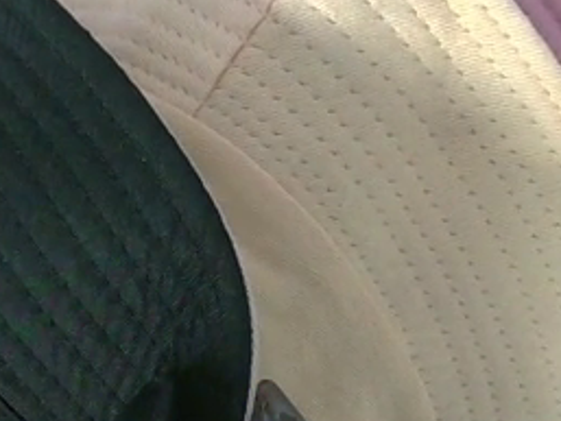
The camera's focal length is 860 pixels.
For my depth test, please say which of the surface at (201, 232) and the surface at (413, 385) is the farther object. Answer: The surface at (413, 385)
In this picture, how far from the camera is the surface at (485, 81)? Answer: 15.9 cm
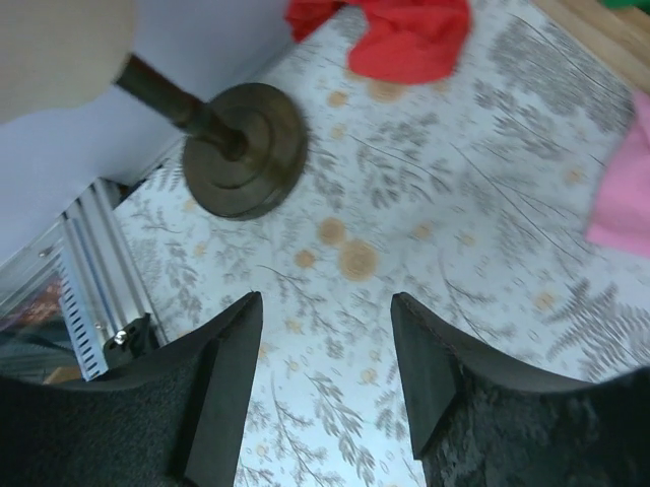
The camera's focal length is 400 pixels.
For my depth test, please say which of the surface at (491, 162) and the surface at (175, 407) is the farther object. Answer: The surface at (491, 162)
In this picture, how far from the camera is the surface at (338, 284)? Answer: 38.7 cm
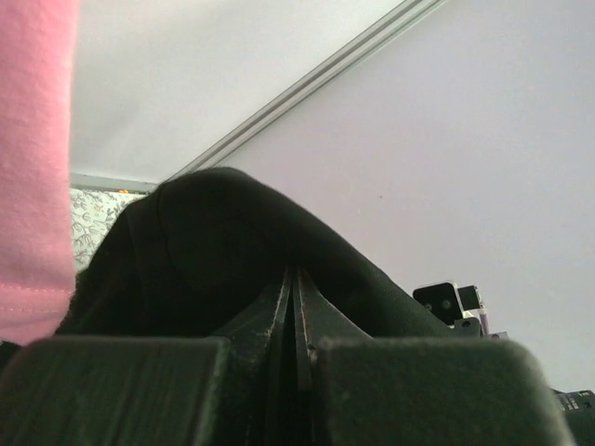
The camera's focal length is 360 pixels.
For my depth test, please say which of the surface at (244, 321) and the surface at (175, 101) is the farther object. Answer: The surface at (175, 101)
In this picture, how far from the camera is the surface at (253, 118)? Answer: 71.4 cm
